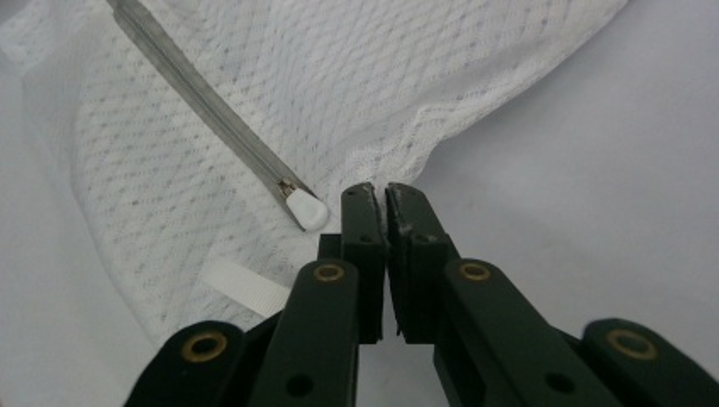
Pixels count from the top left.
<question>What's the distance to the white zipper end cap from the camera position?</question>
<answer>5.1 inches</answer>
